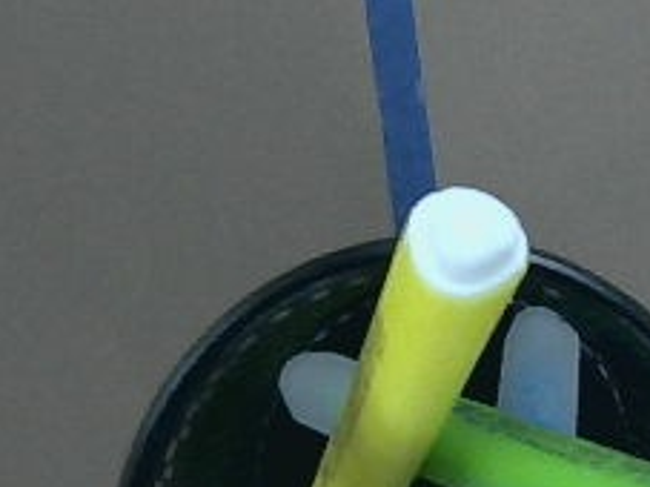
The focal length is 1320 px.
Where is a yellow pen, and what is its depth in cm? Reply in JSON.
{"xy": [462, 250], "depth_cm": 16.1}
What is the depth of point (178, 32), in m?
0.279
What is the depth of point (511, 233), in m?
0.162
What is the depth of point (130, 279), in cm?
27.6
